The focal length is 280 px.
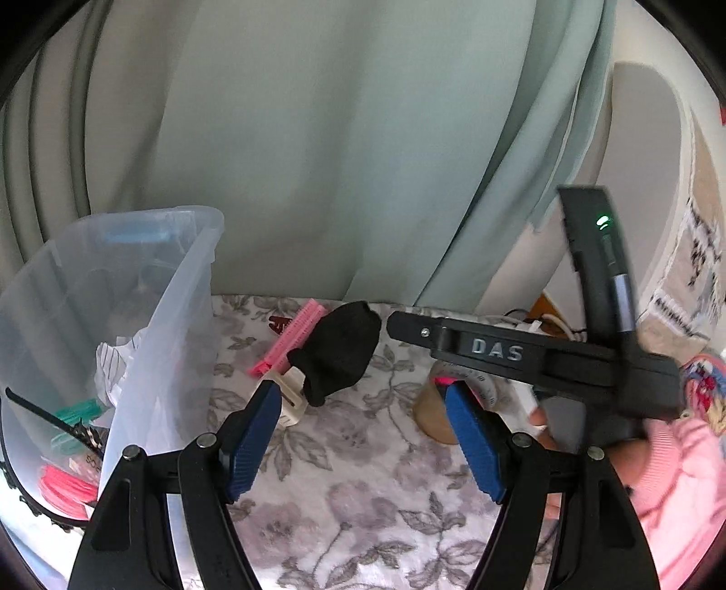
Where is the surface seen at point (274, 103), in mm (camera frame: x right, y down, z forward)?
(-81, -191, 198)

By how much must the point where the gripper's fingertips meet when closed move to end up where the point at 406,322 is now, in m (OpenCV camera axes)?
(0.028, -0.027, 0.045)

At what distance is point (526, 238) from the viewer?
0.388m

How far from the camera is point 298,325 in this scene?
27.7 cm

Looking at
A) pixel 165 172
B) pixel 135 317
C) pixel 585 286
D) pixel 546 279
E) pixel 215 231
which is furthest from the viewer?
pixel 546 279

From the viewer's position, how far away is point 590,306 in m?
0.092

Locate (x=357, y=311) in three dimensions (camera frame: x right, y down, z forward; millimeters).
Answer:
(-4, 1, 256)

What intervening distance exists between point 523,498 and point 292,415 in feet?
0.737

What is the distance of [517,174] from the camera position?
26.4 cm

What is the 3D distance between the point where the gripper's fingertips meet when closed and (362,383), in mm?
189

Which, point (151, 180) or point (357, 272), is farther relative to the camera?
point (357, 272)

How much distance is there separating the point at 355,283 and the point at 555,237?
350 mm

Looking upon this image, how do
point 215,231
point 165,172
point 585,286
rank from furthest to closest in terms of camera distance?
point 165,172
point 215,231
point 585,286

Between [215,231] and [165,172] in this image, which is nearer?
[215,231]

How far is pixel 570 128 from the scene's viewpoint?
0.706 feet

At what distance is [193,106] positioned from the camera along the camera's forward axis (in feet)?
0.593

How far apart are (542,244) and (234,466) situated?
1.642 feet

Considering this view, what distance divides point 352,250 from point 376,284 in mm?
58

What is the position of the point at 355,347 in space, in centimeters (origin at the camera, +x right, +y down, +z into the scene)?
(-0.5, 3.4, 24.8)

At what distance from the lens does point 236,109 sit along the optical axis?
0.194m

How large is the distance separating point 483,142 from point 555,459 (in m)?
0.287

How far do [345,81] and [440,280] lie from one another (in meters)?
0.288

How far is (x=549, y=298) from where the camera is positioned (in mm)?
390

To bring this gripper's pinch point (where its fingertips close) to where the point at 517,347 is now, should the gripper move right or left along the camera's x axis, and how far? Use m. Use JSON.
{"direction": "right", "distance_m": 0.059}

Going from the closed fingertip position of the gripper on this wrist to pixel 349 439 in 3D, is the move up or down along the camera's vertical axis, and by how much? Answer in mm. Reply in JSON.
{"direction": "down", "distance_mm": 93}

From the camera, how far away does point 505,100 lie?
198 mm

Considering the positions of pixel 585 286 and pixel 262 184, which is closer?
pixel 585 286
